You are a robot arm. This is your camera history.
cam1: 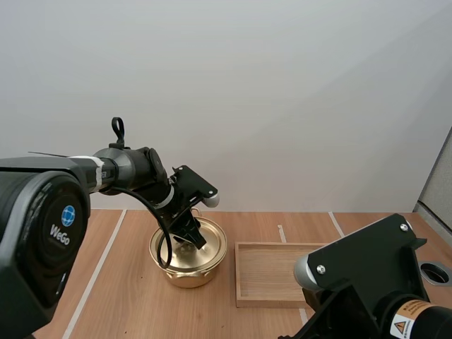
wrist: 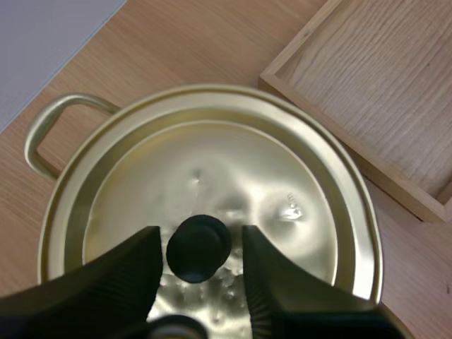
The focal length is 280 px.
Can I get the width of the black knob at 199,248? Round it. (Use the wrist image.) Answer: 3 cm
